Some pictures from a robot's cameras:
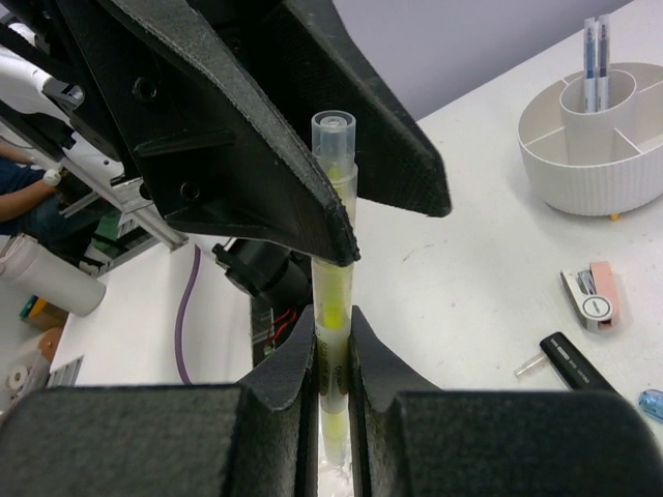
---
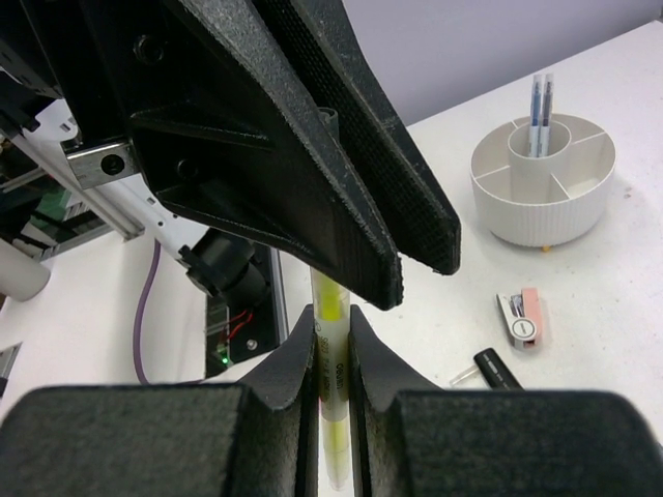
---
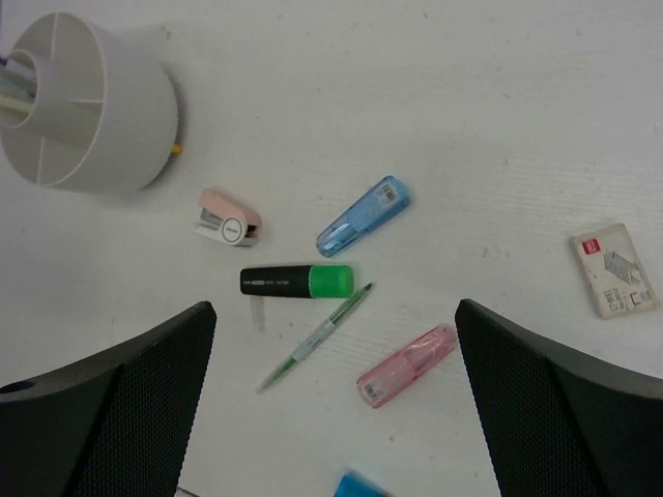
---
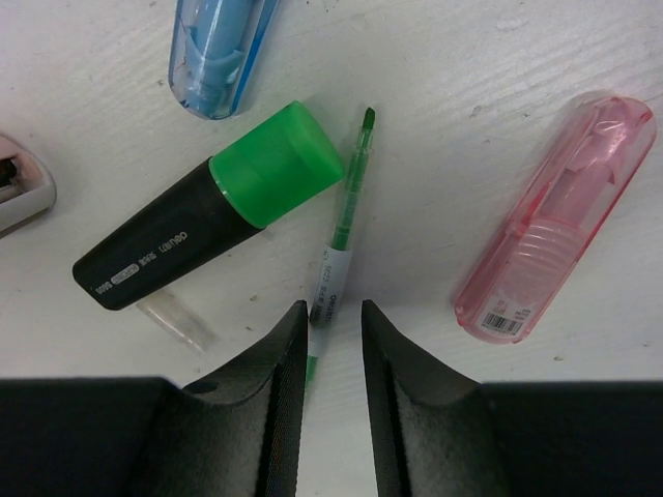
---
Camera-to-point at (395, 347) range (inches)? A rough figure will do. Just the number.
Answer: 4
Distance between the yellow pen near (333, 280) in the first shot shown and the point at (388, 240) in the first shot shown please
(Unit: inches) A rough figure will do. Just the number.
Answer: 18
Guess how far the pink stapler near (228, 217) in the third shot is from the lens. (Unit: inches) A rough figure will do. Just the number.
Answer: 14
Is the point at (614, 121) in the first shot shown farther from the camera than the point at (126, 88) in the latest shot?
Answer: yes
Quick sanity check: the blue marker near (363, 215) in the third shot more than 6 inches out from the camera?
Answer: yes
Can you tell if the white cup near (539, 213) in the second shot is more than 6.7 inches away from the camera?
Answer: yes
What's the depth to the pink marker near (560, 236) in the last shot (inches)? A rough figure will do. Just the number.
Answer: 5
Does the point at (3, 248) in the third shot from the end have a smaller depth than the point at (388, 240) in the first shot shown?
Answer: no
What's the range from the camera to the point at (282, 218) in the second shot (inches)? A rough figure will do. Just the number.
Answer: 3
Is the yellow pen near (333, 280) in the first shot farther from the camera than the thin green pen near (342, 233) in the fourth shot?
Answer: no
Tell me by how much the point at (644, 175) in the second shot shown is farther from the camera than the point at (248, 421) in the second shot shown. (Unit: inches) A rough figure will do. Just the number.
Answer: 18
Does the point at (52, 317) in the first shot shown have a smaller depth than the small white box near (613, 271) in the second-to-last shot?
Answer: no
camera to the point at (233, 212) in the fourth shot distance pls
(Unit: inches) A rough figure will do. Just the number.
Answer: 5
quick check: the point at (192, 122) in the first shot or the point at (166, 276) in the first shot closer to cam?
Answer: point at (192, 122) in the first shot
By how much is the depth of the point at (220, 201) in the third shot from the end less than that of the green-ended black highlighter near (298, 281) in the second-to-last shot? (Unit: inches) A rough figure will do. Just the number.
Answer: 9
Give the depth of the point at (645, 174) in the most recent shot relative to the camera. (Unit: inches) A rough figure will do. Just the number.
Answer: 5
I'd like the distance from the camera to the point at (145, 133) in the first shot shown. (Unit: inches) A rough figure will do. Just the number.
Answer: 4
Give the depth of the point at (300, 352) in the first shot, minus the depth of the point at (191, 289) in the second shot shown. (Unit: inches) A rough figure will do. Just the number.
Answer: -22
